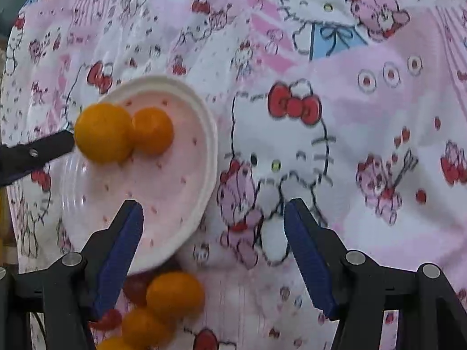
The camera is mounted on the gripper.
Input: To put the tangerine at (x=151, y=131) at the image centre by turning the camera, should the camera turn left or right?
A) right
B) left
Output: B
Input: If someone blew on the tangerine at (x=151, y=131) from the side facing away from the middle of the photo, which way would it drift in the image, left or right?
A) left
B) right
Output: B
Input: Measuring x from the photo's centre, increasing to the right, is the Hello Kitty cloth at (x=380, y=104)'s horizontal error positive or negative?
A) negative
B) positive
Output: B
